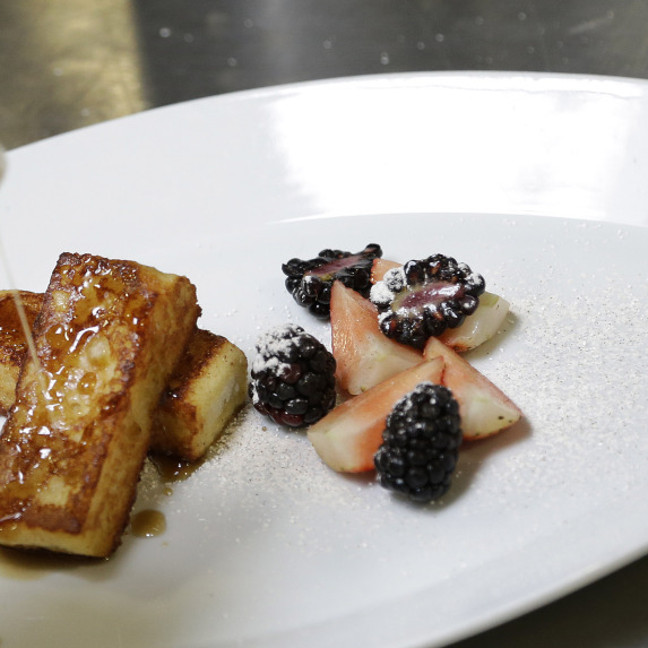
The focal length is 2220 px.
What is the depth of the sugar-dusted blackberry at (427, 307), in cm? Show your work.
Edges: (383, 334), (480, 275)
Actual span ≈ 2.8 cm
Apparent span = sqrt((480 - 383)^2 + (334 - 275)^2) = 114 px
Distance = focal length * actual span / apparent span = 2220 * 2.8 / 114 = 54.5 cm
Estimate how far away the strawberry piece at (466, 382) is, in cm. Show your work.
Edges: (434, 337), (484, 438)
Actual span ≈ 2.7 cm
Apparent span = sqrt((484 - 434)^2 + (438 - 337)^2) = 113 px
Distance = focal length * actual span / apparent span = 2220 * 2.7 / 113 = 53.0 cm
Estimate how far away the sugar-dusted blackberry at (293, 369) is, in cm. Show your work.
Edges: (292, 324), (292, 428)
Actual span ≈ 2.6 cm
Apparent span = 428 - 324 = 104 px
Distance = focal length * actual span / apparent span = 2220 * 2.6 / 104 = 55.5 cm
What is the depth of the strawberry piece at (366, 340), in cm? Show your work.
Edges: (351, 288), (351, 395)
Actual span ≈ 2.7 cm
Apparent span = 395 - 288 = 107 px
Distance = focal length * actual span / apparent span = 2220 * 2.7 / 107 = 56.0 cm
